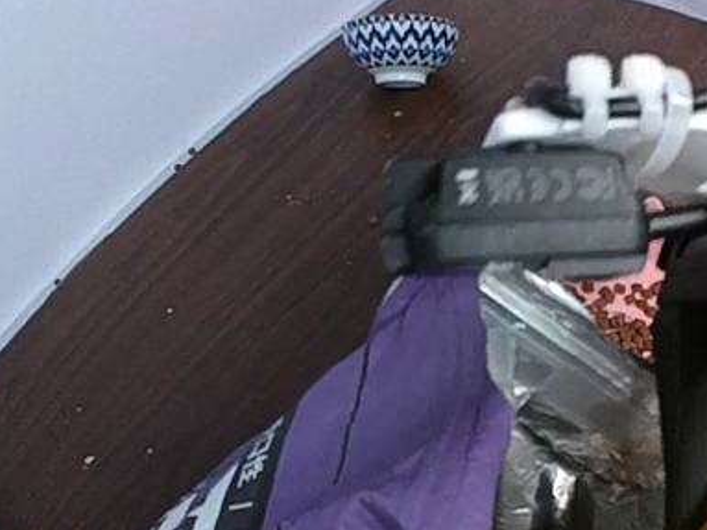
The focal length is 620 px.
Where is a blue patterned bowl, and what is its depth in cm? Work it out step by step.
Pixel: (399, 48)
Edges: (349, 50), (455, 50)
Apparent span = 455 - 349 = 106 px
Real span ~ 10.0 cm
Distance = focal length * real span / apparent span = 620 * 10.0 / 106 = 58.5 cm
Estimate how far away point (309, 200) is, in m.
0.53
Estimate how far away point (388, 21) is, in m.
0.52
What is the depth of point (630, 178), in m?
0.12
